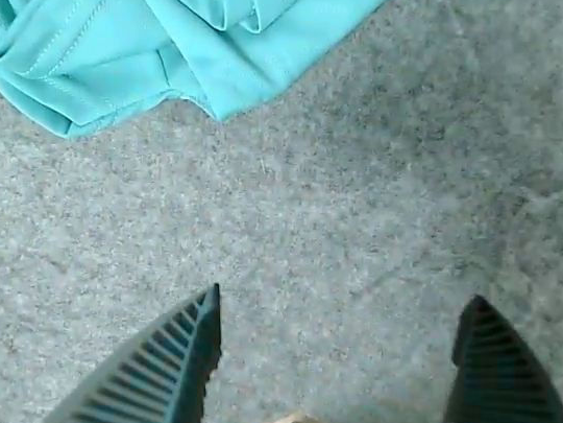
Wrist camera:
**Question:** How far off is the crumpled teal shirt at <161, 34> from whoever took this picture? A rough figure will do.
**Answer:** approx. 16 cm

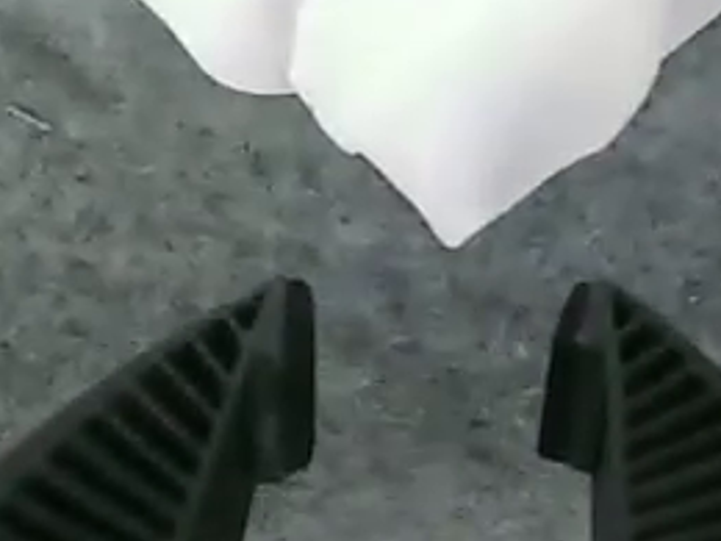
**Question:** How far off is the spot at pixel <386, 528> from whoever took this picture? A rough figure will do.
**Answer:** approx. 24 cm

